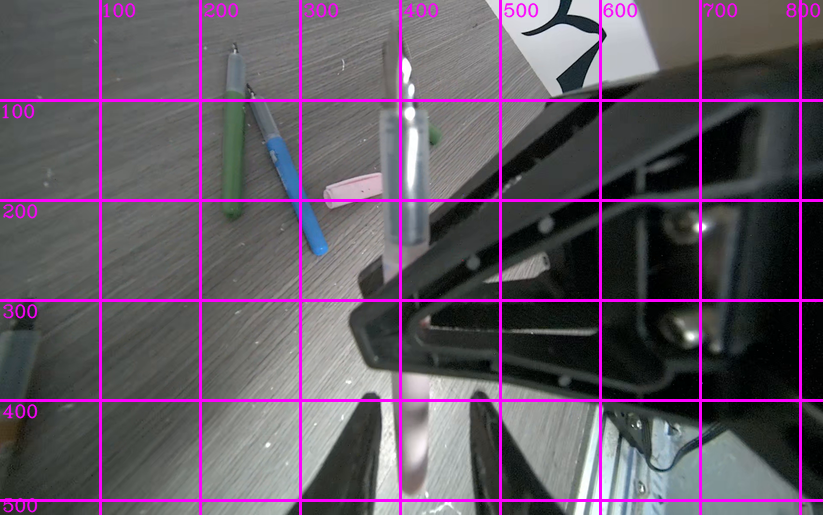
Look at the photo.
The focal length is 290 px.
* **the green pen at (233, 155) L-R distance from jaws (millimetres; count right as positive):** -116
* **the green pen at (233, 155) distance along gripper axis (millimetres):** 121
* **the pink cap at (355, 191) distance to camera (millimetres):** 214
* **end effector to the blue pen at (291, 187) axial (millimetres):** 125
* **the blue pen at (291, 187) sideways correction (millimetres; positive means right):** -85
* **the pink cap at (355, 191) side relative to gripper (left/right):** left
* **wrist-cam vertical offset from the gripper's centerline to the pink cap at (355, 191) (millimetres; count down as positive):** -27
